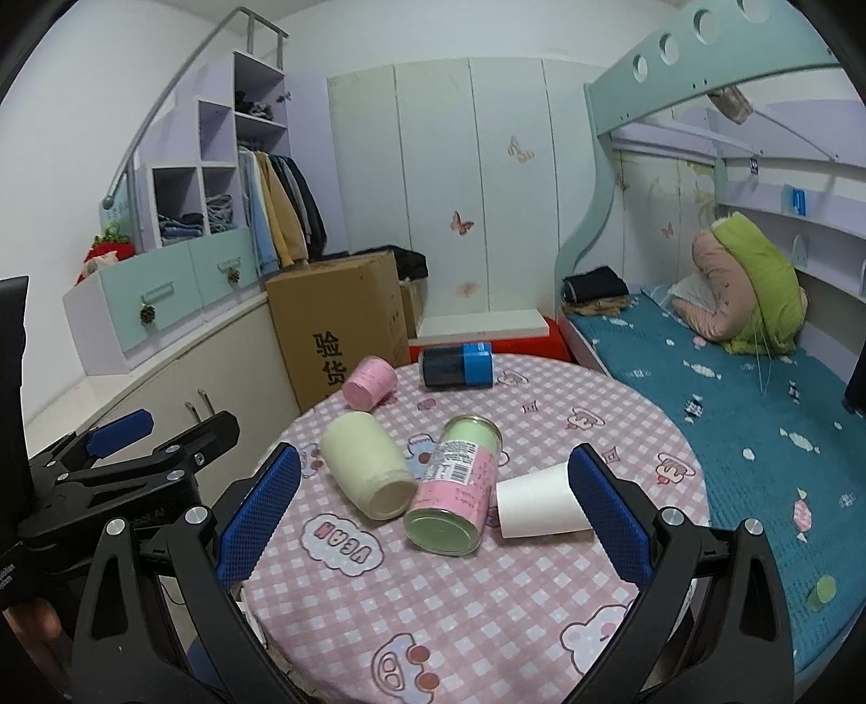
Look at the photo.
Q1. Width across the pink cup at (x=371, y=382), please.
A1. 9.2cm

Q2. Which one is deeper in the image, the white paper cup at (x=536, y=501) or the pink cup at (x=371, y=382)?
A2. the pink cup

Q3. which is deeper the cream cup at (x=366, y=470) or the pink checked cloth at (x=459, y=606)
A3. the cream cup

